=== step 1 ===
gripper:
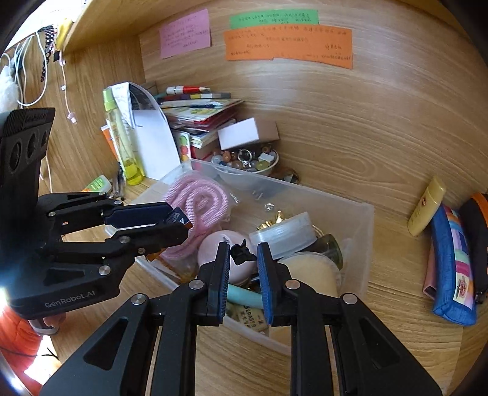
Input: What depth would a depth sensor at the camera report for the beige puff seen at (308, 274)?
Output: About 5.0 inches from the camera.
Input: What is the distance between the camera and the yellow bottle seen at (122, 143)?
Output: Approximately 12.1 inches.
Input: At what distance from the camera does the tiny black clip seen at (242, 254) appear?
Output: Maybe 5.1 inches.
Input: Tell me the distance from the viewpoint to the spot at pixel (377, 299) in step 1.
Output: It's 6.2 inches away.
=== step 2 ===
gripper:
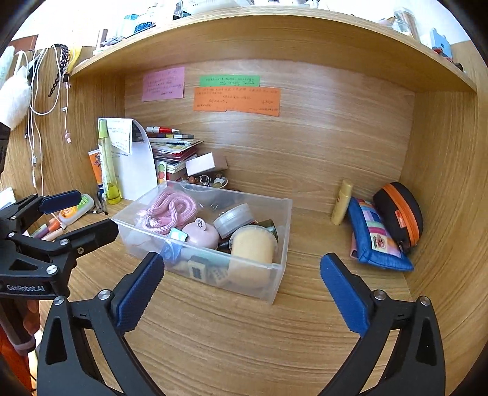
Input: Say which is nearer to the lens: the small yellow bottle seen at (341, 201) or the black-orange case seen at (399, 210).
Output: The nearer one is the black-orange case.
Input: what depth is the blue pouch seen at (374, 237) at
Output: Looks like 9.9 inches.
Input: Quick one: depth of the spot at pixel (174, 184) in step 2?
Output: Approximately 14.4 inches.
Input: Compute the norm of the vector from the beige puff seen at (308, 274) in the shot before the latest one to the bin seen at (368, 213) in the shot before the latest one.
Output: Just about 3.8 inches.
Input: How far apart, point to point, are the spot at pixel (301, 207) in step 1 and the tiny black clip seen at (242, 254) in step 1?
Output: Roughly 4.7 inches in a straight line.
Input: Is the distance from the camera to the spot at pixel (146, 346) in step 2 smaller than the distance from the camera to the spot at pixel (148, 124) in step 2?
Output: yep
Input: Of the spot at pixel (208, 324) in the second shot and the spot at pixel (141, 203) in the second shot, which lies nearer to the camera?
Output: Closer: the spot at pixel (208, 324) in the second shot
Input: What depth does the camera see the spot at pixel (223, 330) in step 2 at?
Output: It's about 7.3 inches away.
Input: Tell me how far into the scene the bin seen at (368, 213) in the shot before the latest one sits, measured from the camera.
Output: Its depth is about 6.4 inches.
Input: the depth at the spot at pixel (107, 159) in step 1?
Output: Roughly 14.5 inches from the viewpoint.
